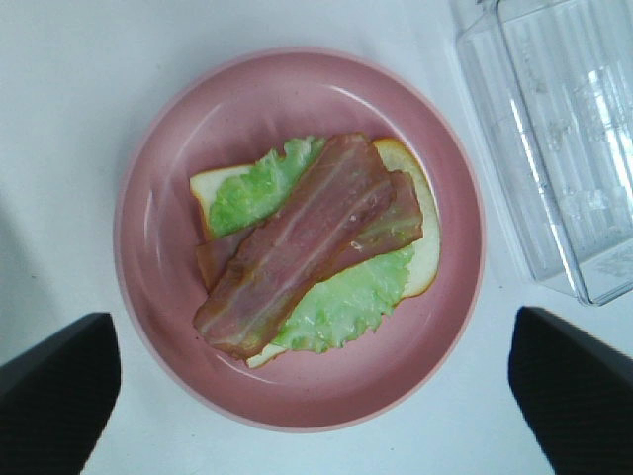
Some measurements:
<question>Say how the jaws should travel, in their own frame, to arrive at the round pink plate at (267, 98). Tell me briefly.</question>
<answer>Should be 0.024 m left, 0.036 m up and 0.186 m forward.</answer>
